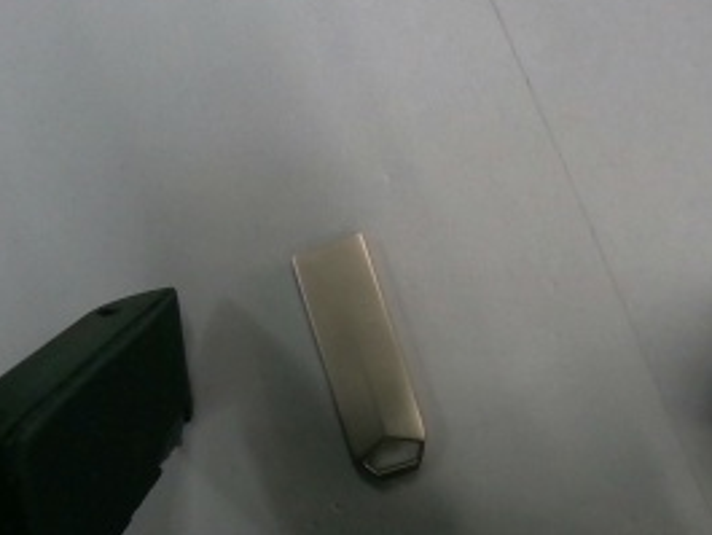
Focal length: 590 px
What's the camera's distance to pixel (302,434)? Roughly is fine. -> 10 centimeters
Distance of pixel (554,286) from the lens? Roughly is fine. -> 10 centimeters
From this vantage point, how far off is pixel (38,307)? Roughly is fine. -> 10 centimeters
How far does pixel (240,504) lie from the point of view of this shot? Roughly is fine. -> 10 centimeters
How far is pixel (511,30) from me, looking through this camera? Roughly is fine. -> 10 centimeters
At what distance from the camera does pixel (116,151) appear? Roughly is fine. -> 11 centimeters
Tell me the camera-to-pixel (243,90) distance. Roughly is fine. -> 10 centimeters
